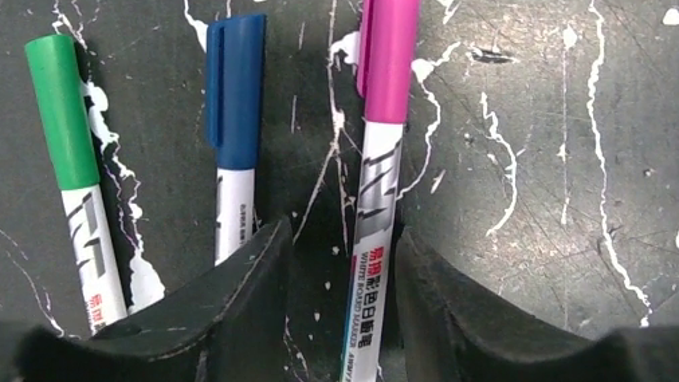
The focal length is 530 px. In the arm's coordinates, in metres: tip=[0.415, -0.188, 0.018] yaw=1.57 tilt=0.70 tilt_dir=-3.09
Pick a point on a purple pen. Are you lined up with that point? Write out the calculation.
Purple pen: at (377, 152)
Spot straight below the gripper: (341, 231)
Error right in the picture ≈ 0.010 m
Error up in the picture ≈ 0.024 m
Picture right, in the arm's axes = (cos(yaw), sin(yaw)) = (cos(1.57), sin(1.57)) = (0.001, 1.000)
Picture up, in the arm's axes = (-sin(yaw), cos(yaw)) = (-1.000, 0.001)
Move = error right * picture right + error up * picture up = 0.010 * (0.001, 1.000) + 0.024 * (-1.000, 0.001) = (-0.024, 0.010) m
Goal = tip + move = (0.415, -0.188) + (-0.024, 0.010) = (0.391, -0.178) m
Length of the move = sqrt((-0.024)^2 + 0.010^2) = 0.026 m
Lined up (within 0.02 m)? 0.026 >= 0.02, so no
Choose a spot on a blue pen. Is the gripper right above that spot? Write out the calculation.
Blue pen: at (234, 132)
Spot straight below the gripper: (341, 231)
Error right in the picture ≈ -0.027 m
Error up in the picture ≈ 0.029 m
Picture right, in the arm's axes = (cos(yaw), sin(yaw)) = (cos(1.57), sin(1.57)) = (0.001, 1.000)
Picture up, in the arm's axes = (-sin(yaw), cos(yaw)) = (-1.000, 0.001)
Move = error right * picture right + error up * picture up = -0.027 * (0.001, 1.000) + 0.029 * (-1.000, 0.001) = (-0.029, -0.027) m
Goal = tip + move = (0.415, -0.188) + (-0.029, -0.027) = (0.386, -0.215) m
Length of the move = sqrt((-0.029)^2 + (-0.027)^2) = 0.040 m
Lined up (within 0.02 m)? 0.040 >= 0.02, so no
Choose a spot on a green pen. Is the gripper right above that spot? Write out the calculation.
Green pen: at (69, 160)
Spot straight below the gripper: (341, 231)
Error right in the picture ≈ -0.074 m
Error up in the picture ≈ 0.021 m
Picture right, in the arm's axes = (cos(yaw), sin(yaw)) = (cos(1.57), sin(1.57)) = (0.001, 1.000)
Picture up, in the arm's axes = (-sin(yaw), cos(yaw)) = (-1.000, 0.001)
Move = error right * picture right + error up * picture up = -0.074 * (0.001, 1.000) + 0.021 * (-1.000, 0.001) = (-0.021, -0.074) m
Goal = tip + move = (0.415, -0.188) + (-0.021, -0.074) = (0.394, -0.262) m
Length of the move = sqrt((-0.021)^2 + (-0.074)^2) = 0.077 m
Lined up (within 0.02 m)? 0.077 >= 0.02, so no
